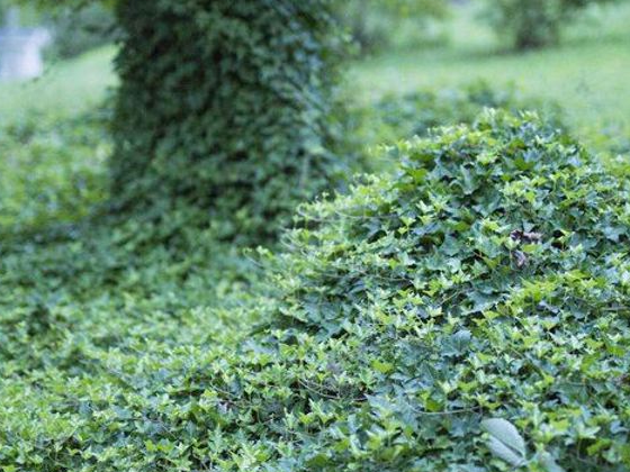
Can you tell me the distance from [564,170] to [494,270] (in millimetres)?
612

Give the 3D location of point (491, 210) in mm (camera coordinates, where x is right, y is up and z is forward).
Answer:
(684, 100, 3726)

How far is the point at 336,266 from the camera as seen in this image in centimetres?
378

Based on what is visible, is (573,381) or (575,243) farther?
(575,243)

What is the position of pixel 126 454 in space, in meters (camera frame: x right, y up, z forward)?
(-0.66, -0.76, 3.41)

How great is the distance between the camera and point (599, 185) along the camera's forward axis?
3.80 m

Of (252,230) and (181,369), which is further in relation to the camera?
(252,230)

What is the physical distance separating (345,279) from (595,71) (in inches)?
301

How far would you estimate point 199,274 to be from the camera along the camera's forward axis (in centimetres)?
520

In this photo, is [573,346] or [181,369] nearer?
[573,346]

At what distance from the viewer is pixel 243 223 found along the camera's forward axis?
17.8 ft

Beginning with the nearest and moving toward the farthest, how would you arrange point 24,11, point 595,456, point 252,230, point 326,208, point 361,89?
point 595,456
point 326,208
point 252,230
point 24,11
point 361,89

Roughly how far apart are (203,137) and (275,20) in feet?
2.72

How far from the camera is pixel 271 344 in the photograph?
3.74 metres

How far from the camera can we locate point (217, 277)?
16.8 ft

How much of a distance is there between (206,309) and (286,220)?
902mm

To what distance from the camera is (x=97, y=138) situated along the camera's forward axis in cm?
864

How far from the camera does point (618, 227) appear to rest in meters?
3.66

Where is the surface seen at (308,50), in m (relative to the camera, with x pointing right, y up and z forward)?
(-0.04, 1.13, 5.76)

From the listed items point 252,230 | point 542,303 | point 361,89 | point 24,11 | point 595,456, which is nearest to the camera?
point 595,456

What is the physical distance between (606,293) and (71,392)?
2.07 meters

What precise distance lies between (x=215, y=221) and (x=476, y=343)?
2575 mm

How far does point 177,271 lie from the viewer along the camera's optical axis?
17.1 ft
